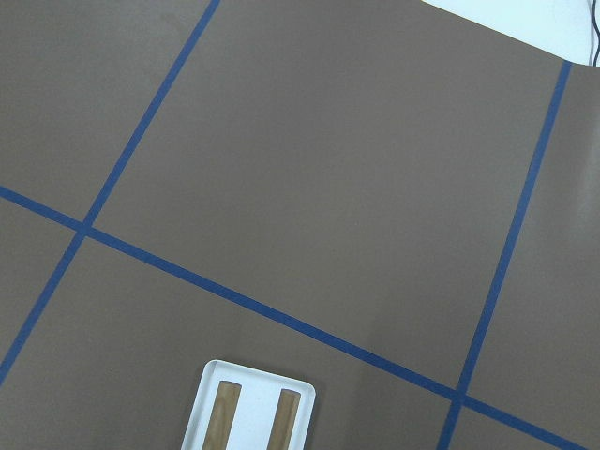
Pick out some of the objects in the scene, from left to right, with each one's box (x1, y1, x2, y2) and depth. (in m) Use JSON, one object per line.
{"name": "white tray", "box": [182, 360, 316, 450], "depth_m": 0.400}
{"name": "brown wooden block", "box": [267, 389, 301, 450], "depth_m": 0.306}

